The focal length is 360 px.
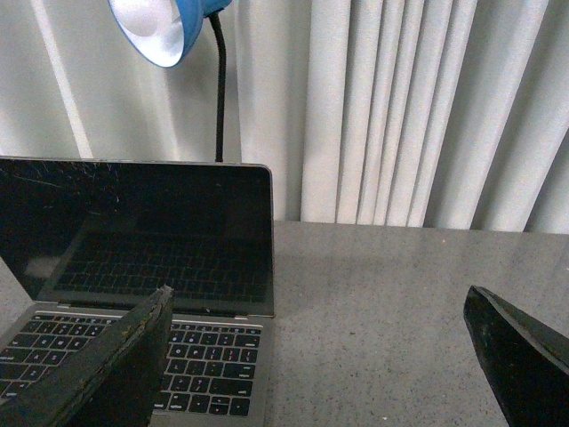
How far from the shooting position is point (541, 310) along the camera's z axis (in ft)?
1.48

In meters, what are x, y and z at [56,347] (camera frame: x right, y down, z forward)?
(-0.254, 0.144, 0.390)

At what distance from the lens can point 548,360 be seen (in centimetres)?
7.2

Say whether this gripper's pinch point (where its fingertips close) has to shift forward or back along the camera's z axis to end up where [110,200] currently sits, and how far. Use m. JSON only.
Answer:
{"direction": "forward", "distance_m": 0.221}

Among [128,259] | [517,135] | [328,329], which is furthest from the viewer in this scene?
[517,135]

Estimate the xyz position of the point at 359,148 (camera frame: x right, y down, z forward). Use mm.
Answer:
(115, -107, 545)

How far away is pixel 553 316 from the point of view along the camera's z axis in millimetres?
443

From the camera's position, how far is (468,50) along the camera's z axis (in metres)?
0.49

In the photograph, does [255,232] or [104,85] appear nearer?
[255,232]

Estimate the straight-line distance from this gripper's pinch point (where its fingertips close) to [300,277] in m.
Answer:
0.41

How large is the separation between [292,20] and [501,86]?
0.30 metres

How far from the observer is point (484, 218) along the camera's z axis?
2.086 ft

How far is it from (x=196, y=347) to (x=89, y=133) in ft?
1.29

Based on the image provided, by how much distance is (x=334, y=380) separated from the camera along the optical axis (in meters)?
0.36

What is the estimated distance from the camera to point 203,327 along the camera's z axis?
0.41m

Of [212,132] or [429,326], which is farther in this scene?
[212,132]

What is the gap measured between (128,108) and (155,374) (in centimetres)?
59.9

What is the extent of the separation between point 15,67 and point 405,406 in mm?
719

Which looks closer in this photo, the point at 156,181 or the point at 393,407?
the point at 156,181

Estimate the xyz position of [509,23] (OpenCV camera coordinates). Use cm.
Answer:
(28.7, -24.8, 44.7)

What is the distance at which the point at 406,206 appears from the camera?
60.2 centimetres

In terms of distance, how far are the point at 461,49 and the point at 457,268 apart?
0.30m

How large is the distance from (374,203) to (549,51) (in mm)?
317

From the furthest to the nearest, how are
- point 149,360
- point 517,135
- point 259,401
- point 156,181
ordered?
point 517,135
point 259,401
point 156,181
point 149,360

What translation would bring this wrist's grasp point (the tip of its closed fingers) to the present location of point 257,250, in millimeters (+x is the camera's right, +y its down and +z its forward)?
(-36, 10, 254)

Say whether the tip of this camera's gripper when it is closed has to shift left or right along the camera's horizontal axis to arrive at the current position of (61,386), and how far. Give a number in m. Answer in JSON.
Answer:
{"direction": "left", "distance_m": 0.047}

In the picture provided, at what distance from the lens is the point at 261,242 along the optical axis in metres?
0.35
